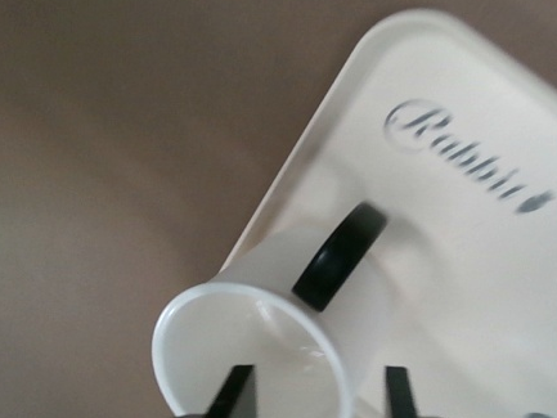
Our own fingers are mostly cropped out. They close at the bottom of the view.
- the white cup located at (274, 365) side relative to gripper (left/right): Left
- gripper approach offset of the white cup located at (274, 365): 4.2 inches
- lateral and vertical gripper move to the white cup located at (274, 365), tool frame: Left by 1.2 inches; down by 1.0 inches
